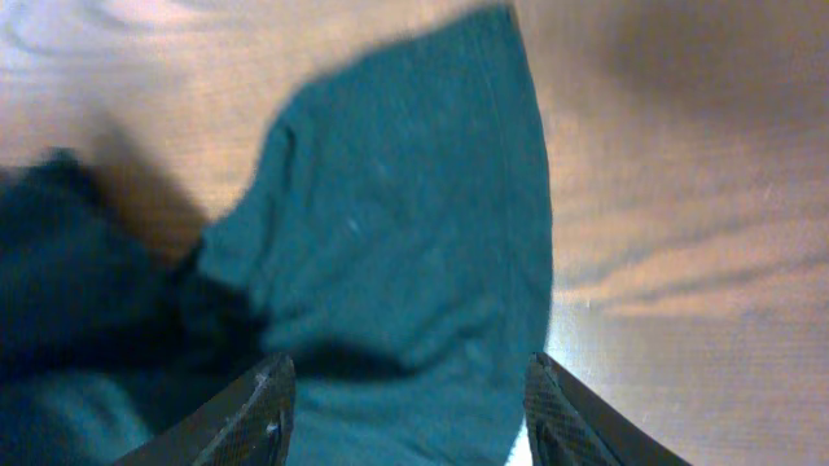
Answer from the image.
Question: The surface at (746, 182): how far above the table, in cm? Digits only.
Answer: 0.0

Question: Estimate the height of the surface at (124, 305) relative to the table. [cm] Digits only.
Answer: 4.0

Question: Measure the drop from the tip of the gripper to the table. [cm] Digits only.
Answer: 16.0

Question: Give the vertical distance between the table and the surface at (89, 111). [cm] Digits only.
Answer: 0.0

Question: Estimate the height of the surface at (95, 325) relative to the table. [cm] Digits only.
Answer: 5.9

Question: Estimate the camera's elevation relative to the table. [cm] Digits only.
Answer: 24.8

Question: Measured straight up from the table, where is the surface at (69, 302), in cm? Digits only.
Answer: 6.8

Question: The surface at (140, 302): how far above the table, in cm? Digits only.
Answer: 3.0

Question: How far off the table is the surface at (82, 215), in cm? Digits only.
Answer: 4.1

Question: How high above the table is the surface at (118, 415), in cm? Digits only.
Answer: 7.6

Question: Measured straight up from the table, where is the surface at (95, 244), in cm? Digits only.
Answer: 4.3

